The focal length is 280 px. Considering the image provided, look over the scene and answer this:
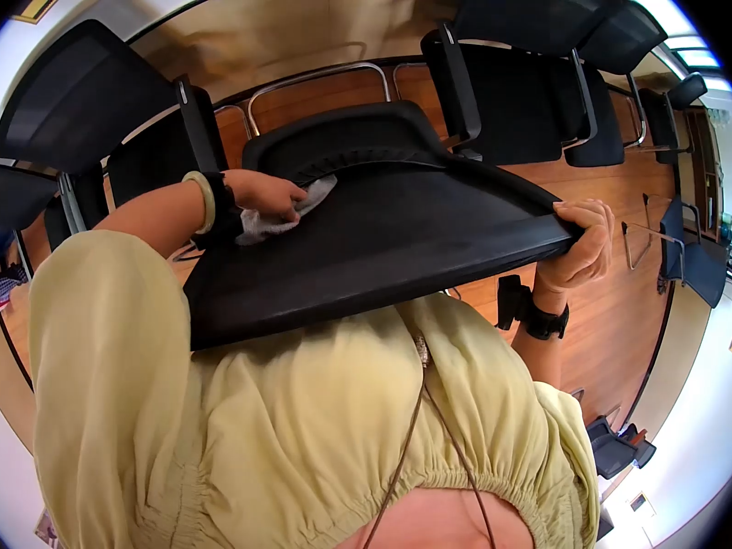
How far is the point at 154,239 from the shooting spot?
0.211 m

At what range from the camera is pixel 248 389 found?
144mm

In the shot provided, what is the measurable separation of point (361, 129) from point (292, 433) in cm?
60.1

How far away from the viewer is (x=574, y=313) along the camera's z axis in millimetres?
1670

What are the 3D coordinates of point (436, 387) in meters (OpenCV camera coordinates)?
(0.051, 0.080, 0.185)

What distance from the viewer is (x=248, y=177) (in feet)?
0.989

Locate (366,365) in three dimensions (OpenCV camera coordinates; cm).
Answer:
(0.1, 5.3, 15.9)

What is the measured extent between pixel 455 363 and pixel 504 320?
0.171m

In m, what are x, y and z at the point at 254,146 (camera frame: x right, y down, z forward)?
(-0.253, -0.302, 0.570)

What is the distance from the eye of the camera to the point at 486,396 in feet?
0.549

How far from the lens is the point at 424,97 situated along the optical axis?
1078 millimetres

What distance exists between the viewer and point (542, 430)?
15.7 cm

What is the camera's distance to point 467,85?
550mm

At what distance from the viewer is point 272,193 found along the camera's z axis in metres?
0.329
